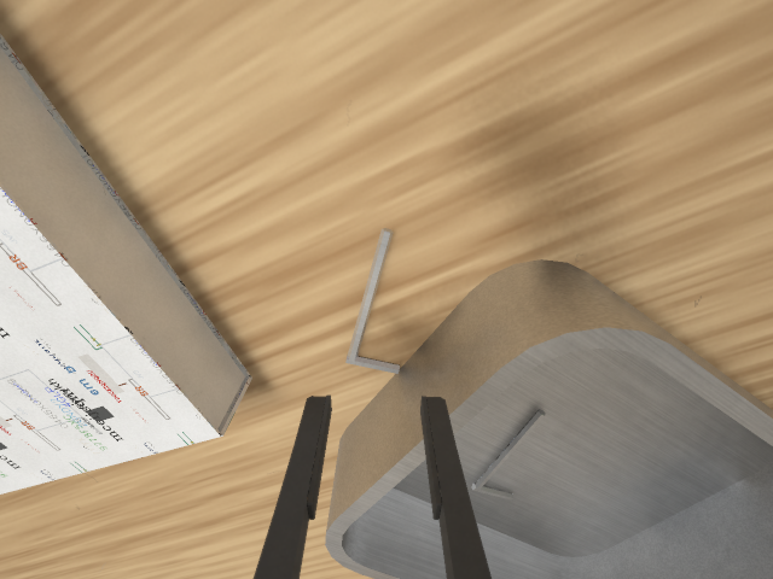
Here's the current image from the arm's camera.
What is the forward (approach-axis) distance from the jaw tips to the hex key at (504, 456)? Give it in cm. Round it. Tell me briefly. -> Estimated 5 cm.
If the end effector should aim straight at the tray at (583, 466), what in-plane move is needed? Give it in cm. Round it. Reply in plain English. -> 11 cm to the right and 11 cm down, then it's aligned.
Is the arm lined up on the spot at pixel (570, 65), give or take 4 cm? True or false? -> false
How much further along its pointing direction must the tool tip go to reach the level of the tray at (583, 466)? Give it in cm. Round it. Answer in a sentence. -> I'd say 5 cm.
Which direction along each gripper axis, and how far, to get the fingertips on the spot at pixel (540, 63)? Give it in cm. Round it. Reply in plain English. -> Estimate: 5 cm to the right, 8 cm up and 6 cm forward.
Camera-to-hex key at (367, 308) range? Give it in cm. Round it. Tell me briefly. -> About 14 cm from the camera.
